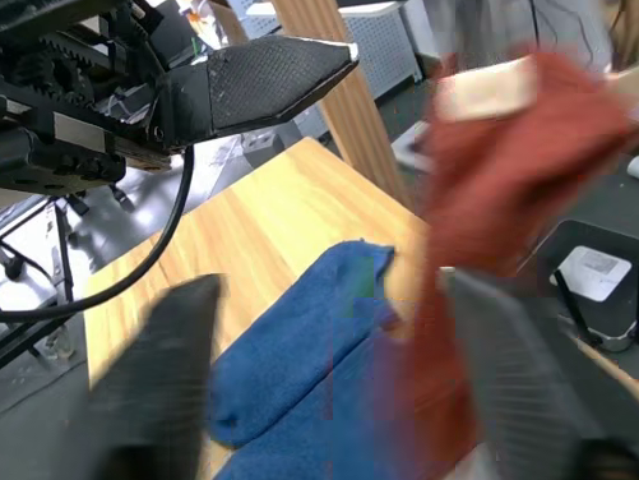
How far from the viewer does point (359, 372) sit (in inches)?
13.16

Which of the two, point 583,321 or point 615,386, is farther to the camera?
point 583,321

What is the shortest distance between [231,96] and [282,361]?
0.249 meters

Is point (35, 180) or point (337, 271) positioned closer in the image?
point (35, 180)

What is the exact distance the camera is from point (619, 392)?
68 millimetres

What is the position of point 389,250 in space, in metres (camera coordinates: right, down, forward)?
(0.055, 0.009, 0.398)

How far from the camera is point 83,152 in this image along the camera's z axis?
0.132 meters

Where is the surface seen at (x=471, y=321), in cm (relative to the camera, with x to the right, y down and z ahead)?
(2.7, 1.5, 9.2)

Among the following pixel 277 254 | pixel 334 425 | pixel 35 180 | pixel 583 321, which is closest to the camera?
pixel 35 180

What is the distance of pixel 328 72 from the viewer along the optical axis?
13.6 cm

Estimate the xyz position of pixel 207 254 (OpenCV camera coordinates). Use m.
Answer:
(-0.117, 0.015, 0.514)

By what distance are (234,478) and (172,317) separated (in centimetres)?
26.9

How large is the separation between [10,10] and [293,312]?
31.6 centimetres

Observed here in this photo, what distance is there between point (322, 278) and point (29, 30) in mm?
318

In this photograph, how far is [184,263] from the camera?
20.45 inches

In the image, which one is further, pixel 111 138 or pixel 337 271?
pixel 337 271

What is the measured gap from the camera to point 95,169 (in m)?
0.137

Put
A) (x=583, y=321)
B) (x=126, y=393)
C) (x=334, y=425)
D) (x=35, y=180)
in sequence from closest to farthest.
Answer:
1. (x=126, y=393)
2. (x=35, y=180)
3. (x=334, y=425)
4. (x=583, y=321)

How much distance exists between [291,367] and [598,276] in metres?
0.886

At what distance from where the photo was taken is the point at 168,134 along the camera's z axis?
164mm

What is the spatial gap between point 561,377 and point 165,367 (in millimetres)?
54

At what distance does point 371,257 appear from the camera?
400 millimetres

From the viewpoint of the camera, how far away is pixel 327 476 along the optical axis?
29.3cm
